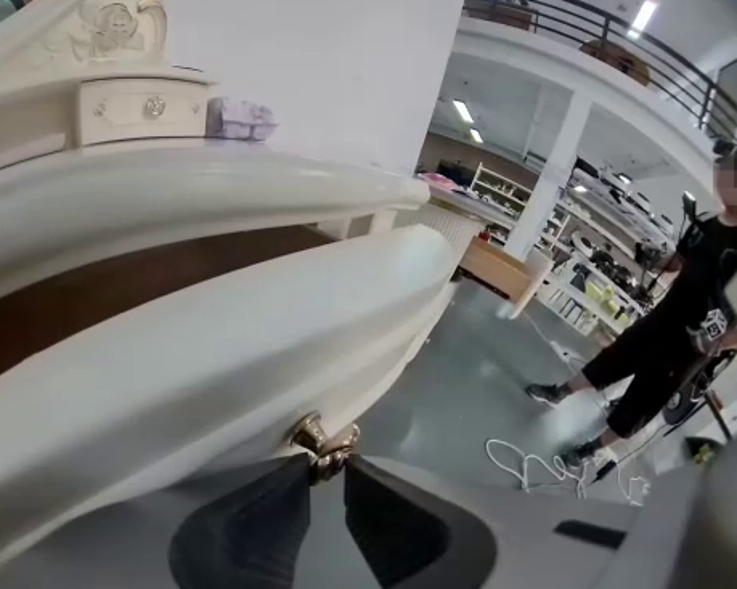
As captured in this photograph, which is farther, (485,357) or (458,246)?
(485,357)

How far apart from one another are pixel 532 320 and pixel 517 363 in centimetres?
112.0

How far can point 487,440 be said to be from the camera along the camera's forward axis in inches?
36.91

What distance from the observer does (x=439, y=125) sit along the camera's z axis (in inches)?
251.09

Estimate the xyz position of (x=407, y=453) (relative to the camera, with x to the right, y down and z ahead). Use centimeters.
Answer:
(15.8, 56.2, 76.0)

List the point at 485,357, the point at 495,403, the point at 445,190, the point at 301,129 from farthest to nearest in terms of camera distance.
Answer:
1. the point at 485,357
2. the point at 495,403
3. the point at 445,190
4. the point at 301,129

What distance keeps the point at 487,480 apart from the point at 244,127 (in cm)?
126.7

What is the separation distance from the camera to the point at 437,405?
1.009 metres

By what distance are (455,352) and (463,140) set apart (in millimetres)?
7231

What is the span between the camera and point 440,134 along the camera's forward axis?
21.627 ft

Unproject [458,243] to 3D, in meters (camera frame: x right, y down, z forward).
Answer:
(0.283, -0.165, 0.768)

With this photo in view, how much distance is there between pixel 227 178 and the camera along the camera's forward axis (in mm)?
76

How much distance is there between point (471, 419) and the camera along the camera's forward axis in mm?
1006

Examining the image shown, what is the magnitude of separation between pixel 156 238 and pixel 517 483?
1308 millimetres

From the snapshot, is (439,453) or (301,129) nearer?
(301,129)

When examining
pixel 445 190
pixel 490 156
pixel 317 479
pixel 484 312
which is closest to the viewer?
pixel 317 479

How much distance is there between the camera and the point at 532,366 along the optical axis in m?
1.637

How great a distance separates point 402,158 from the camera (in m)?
1.240

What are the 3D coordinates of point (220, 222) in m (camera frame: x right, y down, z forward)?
(-0.056, -0.030, 0.083)

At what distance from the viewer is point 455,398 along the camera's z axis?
1.083 metres

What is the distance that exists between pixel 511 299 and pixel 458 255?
0.777ft

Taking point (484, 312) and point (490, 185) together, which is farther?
point (490, 185)

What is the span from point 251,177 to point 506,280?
875mm
